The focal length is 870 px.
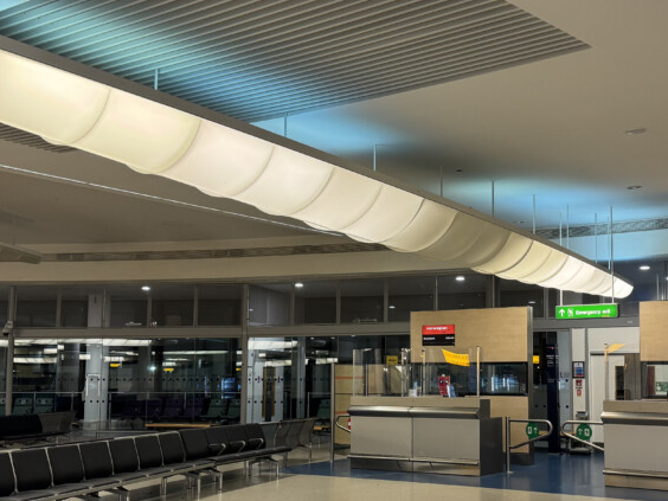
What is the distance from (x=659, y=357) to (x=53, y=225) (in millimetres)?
10757

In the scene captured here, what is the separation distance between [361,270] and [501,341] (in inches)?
125

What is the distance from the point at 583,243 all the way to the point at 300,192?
8.84 meters

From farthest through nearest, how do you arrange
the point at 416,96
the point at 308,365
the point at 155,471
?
the point at 308,365, the point at 155,471, the point at 416,96

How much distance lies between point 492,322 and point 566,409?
7.77 feet

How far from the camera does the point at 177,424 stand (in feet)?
58.3

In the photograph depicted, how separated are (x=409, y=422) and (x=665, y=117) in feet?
20.5

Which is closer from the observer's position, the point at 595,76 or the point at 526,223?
the point at 595,76

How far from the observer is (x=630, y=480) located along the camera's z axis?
10776 mm

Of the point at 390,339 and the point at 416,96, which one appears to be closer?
the point at 416,96

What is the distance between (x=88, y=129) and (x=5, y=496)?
3.70 meters

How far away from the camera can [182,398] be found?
17.8m

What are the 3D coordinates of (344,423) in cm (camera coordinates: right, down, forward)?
(18, 306, 1522)

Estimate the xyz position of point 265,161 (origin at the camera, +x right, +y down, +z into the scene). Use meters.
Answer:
(-0.51, -0.66, 6.69)

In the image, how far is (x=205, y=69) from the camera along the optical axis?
23.8ft

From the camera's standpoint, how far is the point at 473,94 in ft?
25.8

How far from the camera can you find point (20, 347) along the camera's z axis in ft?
61.3

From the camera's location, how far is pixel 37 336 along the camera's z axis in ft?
61.0

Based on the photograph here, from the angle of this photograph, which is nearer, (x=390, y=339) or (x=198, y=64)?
(x=198, y=64)

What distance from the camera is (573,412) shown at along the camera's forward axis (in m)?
15.2

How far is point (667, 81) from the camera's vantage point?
7312 millimetres

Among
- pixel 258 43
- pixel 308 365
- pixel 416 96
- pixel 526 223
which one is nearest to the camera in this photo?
pixel 258 43

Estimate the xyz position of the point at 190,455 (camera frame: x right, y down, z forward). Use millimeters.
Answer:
(-1795, 2571, 10903)
